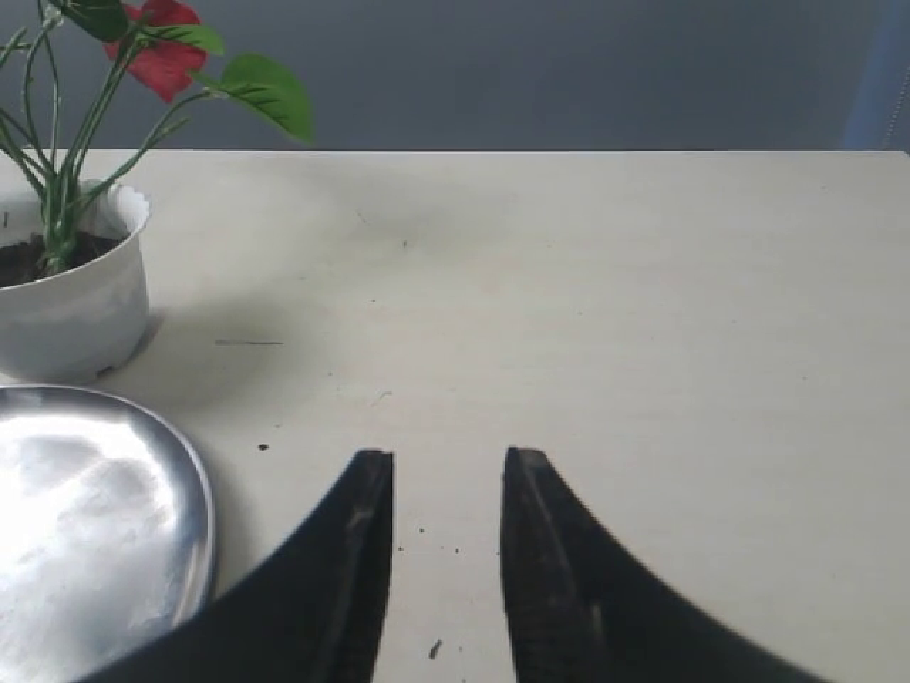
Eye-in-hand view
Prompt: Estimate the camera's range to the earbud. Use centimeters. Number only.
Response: Not in view.

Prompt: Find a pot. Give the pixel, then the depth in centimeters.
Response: (71, 306), 36.9 cm

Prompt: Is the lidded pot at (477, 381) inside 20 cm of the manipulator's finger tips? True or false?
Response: Lidded pot not visible.

